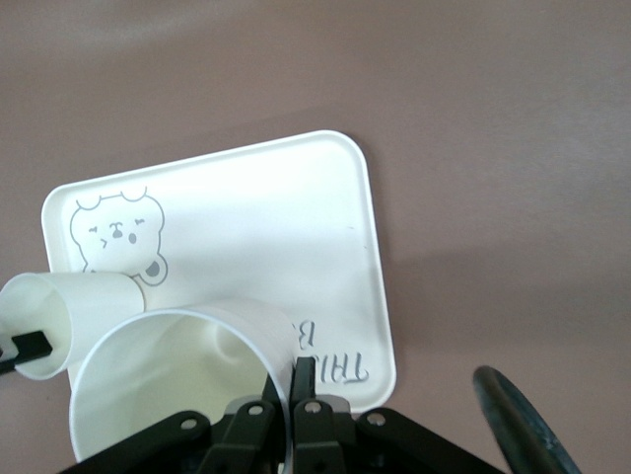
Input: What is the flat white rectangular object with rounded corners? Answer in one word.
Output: Tray
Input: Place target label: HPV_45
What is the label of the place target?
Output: HPV_45
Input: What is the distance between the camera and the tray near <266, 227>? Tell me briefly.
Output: 317 millimetres.
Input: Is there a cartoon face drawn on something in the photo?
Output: Yes, there is a cartoon animal face.
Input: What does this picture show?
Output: A white tray with a cartoon animal drawing lies on a brownish surface, with two white cups over its edge and black gripper parts in the foreground.
